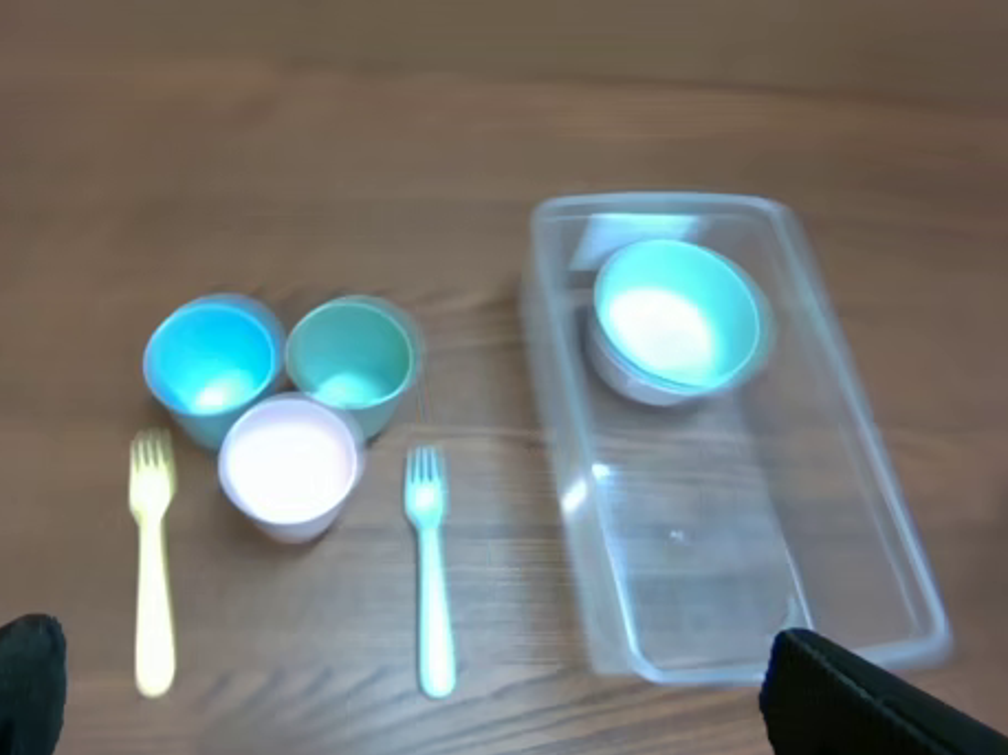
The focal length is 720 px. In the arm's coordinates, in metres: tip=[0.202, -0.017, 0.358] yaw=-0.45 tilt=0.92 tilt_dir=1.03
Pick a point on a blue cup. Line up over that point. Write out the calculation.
Blue cup: at (212, 359)
Going straight down, the gripper lands at: (338, 724)
Offset right in the picture ~ -0.096 m
Offset up in the picture ~ 0.216 m
Picture right, in the arm's axes = (cos(yaw), sin(yaw)) = (cos(-0.45), sin(-0.45)) = (0.900, -0.435)
Picture up, in the arm's axes = (-sin(yaw), cos(yaw)) = (0.435, 0.900)
Move = offset right * picture right + offset up * picture up = -0.096 * (0.900, -0.435) + 0.216 * (0.435, 0.900) = (0.008, 0.236) m
Goal = tip + move = (0.202, -0.017) + (0.008, 0.236) = (0.210, 0.219) m
Length of the move = sqrt(0.008**2 + 0.236**2) = 0.236 m
Lined up to begin with (within 0.02 m)? 0.236 >= 0.02, so no
